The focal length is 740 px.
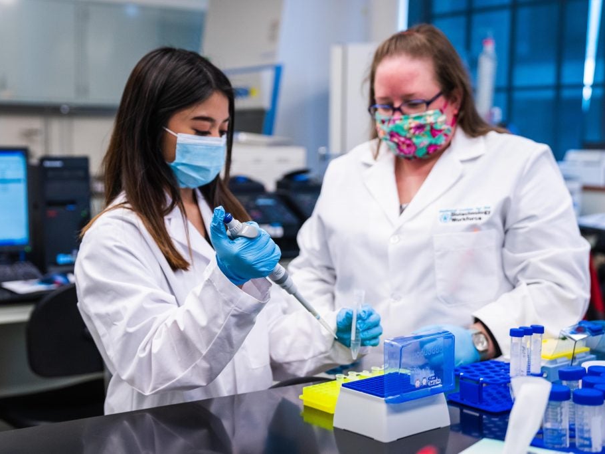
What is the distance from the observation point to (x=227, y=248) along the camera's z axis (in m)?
1.05

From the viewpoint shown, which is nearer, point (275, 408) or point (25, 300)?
point (275, 408)

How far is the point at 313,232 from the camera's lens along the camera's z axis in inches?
71.5

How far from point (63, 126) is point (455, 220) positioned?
13.2 ft

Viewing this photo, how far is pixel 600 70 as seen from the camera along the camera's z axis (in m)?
3.53

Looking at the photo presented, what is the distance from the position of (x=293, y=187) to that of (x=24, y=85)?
240 cm

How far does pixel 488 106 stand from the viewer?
3.52m

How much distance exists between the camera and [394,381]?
99cm

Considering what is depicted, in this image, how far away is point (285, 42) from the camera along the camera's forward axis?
4.37 meters

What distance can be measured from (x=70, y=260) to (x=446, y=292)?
1.52m

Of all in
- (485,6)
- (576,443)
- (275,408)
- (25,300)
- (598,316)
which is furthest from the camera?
(485,6)

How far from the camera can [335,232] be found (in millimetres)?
1726

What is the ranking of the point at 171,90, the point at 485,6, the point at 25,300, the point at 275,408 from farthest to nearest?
the point at 485,6
the point at 25,300
the point at 171,90
the point at 275,408

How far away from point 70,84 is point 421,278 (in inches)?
146

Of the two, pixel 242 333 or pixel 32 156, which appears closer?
pixel 242 333

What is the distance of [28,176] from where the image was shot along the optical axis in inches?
102

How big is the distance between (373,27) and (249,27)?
799 millimetres

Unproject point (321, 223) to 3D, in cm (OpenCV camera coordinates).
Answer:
(5, -1, 180)

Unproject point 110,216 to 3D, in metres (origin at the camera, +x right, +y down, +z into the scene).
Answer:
(-0.34, -0.02, 1.31)

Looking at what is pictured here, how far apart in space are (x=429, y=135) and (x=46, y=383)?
1.87 m

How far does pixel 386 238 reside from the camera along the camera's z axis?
1.65 metres

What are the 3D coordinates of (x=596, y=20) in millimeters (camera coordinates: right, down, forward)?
(1436, -1010, 3578)

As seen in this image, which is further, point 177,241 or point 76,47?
point 76,47
